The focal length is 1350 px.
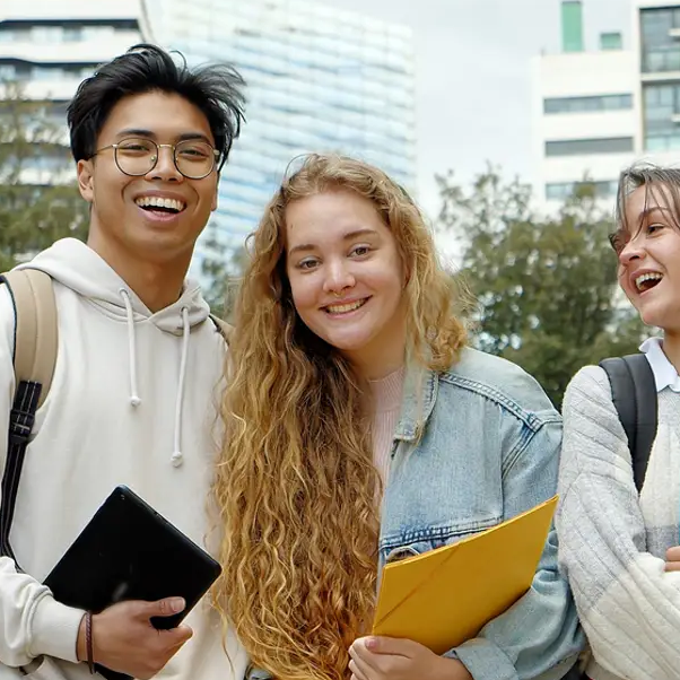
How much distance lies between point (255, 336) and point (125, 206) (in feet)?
1.54

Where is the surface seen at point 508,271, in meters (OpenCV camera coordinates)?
(2.82, -1.14, 22.47)

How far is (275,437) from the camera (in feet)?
10.9

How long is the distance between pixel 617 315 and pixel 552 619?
830 inches

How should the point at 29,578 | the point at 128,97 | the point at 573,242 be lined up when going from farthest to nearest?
the point at 573,242 > the point at 128,97 > the point at 29,578

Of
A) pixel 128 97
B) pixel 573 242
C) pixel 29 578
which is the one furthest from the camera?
pixel 573 242

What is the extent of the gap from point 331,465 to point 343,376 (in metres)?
0.26

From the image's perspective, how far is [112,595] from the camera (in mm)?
2934

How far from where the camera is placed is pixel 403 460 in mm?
3187

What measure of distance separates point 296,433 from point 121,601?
0.64 m

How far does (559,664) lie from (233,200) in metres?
77.1

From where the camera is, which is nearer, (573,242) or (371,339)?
(371,339)

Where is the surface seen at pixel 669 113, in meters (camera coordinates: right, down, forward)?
(18.93, -13.02, 77.42)

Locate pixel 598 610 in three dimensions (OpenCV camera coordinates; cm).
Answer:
(55, 58, 289)

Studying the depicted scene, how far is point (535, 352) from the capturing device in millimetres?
21014

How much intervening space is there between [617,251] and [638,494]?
2.08ft

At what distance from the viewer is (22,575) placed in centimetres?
293

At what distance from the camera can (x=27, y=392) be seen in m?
3.08

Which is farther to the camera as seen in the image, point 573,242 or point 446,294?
point 573,242

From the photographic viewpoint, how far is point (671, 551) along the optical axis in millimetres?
2879

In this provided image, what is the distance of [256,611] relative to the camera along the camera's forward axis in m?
3.12

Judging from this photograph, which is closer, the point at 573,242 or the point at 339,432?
the point at 339,432

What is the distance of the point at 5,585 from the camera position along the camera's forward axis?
114 inches
